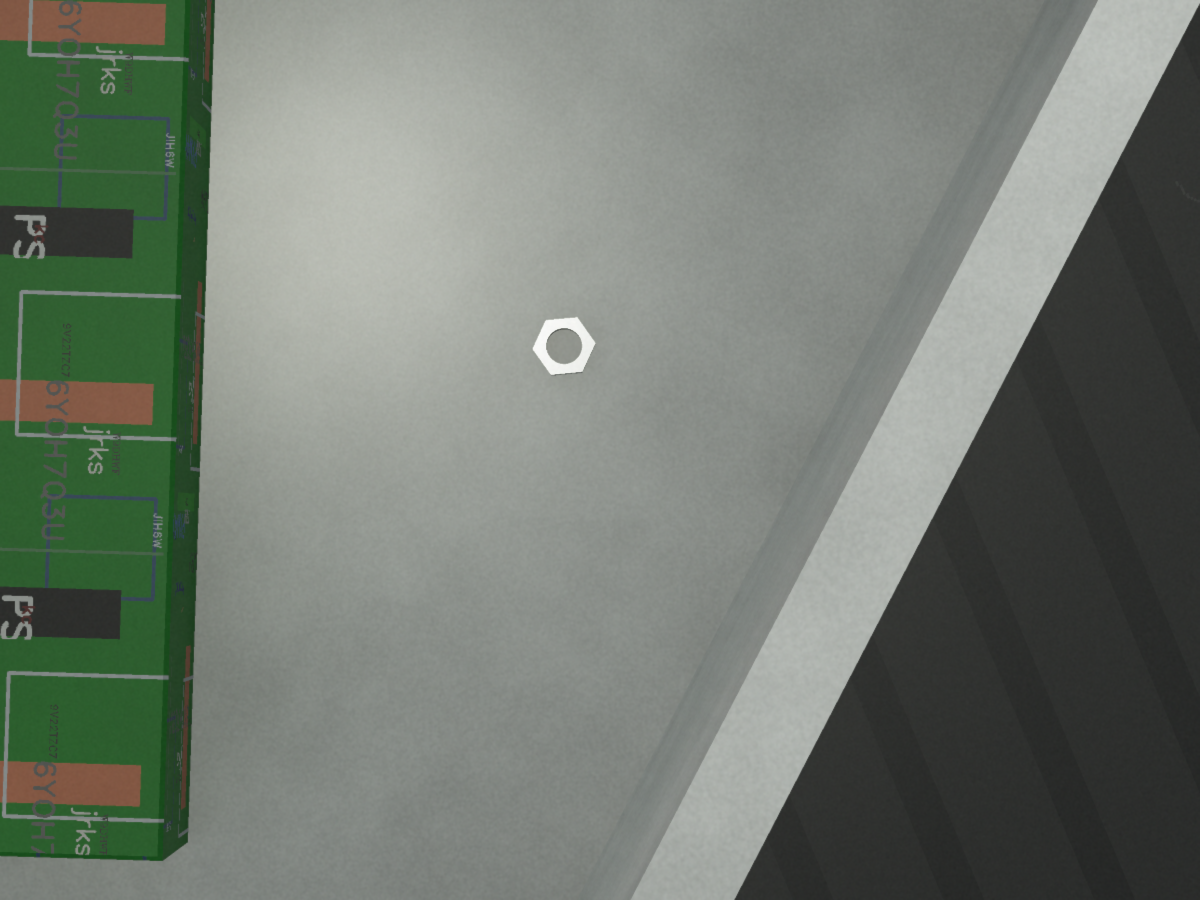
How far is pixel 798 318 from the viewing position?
67.4 cm

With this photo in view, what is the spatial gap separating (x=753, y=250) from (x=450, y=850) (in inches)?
4.71

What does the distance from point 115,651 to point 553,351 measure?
9.8 centimetres

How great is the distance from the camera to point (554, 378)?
0.674 m

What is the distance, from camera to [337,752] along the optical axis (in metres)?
0.673

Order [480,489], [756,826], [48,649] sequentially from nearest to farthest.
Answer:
[756,826], [48,649], [480,489]

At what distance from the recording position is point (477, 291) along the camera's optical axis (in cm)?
67.4

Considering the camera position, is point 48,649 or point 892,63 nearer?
point 48,649

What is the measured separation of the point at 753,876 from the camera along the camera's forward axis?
2.216 ft

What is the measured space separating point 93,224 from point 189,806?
4.28 inches

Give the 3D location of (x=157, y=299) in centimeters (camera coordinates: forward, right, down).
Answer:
(63.4, -7.4, -2.5)

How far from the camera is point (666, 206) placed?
26.56 inches

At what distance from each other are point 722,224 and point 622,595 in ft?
0.225

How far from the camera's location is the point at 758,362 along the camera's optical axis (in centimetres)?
67.4

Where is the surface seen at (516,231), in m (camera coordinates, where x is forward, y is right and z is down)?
(0.675, -0.015, -0.039)

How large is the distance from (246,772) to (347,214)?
0.331ft

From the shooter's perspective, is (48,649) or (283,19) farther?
(283,19)

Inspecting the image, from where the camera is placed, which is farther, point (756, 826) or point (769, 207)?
point (769, 207)

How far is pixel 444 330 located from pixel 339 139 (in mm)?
39

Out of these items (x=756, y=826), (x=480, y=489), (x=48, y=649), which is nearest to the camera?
(x=756, y=826)

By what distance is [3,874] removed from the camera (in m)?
0.672

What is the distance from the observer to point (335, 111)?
0.675m

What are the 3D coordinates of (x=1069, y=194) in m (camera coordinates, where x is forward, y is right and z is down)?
(0.507, 0.063, -0.034)
